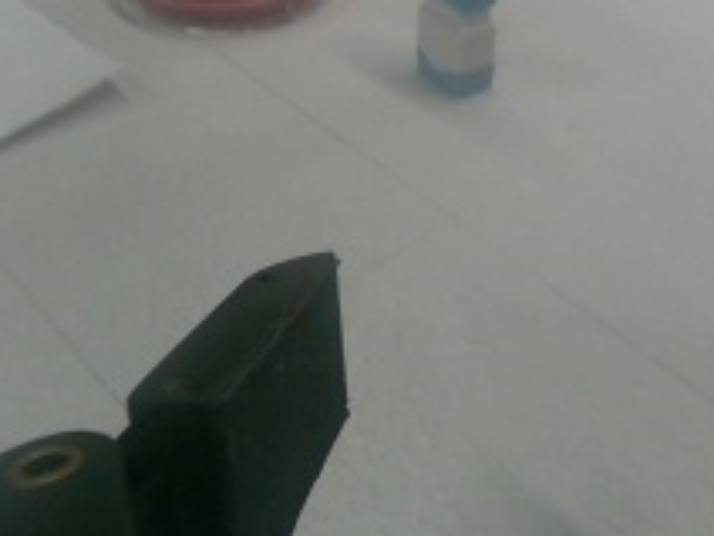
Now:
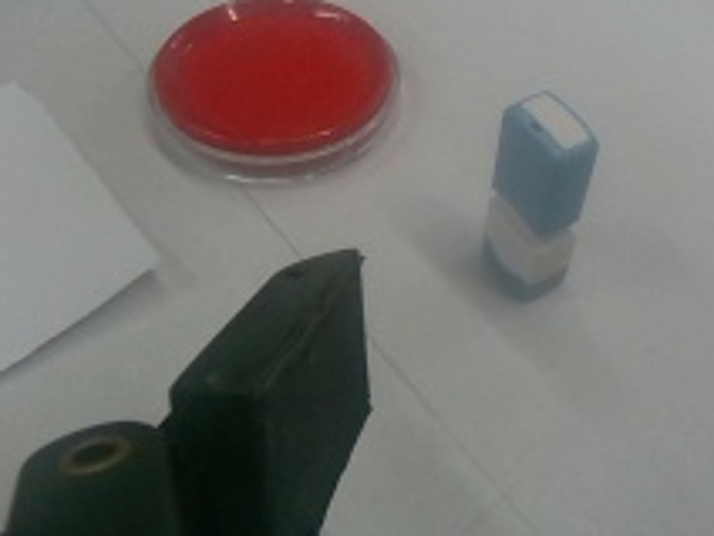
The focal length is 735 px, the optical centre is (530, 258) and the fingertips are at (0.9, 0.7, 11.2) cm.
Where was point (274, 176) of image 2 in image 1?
[227, 27]
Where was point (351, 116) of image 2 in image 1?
out of view
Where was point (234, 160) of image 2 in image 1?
[188, 6]
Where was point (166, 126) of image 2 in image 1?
out of view
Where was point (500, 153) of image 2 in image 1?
out of view
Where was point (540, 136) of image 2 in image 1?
out of view
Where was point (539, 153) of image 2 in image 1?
out of view
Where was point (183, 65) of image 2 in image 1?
out of view
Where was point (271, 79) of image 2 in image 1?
out of view
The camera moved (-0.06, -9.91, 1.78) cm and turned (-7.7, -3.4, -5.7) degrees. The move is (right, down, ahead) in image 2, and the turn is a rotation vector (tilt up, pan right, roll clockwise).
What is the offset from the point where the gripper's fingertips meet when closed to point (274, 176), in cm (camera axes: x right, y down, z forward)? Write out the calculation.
In image 1: (227, 27)
Lens distortion: small
Without the rotation = (227, 27) rotated by (7.7, 3.4, 5.7) degrees = (292, -109)
Shift in y = -109 - 176 = -285 px
Pixels from centre = -109 - 258 = -367 px
Depth = (focal length * move down - pixels from centre * move ahead) / shift = (735 * (-9.91) - (-367) * 1.78) / (-285) = (-7283.85 - (-653.26)) / (-285) = -6630.59 / (-285) = 23.3 cm
Right of the camera = (x - centre x) * depth / focal length = (274 - 530) * 23.3 / 735 = -8.1 cm
Down from the camera = (y - centre y) * depth / focal length = (176 - 258) * 23.3 / 735 = -2.6 cm
Offset = (right, down, depth) - fingertips = (-8.1, -2.6, 23.3) - (0.9, 0.7, 11.2) = (-9.0, -3.3, 12.1) cm
Is that point where the fingertips would close? no
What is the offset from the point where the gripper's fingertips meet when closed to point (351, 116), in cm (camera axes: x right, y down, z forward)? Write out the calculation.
In image 1: out of view, so can't triangulate
Depth: about 23.4 cm
Right of the camera = (x - centre x) * depth / focal length = (351 - 530) * 23.4 / 735 = -5.7 cm
Down from the camera = (y - centre y) * depth / focal length = (116 - 258) * 23.4 / 735 = -4.5 cm
Offset = (right, down, depth) - fingertips = (-5.7, -4.5, 23.4) - (0.9, 0.7, 11.2) = (-6.6, -5.2, 12.2) cm
Is that point where the fingertips would close? no
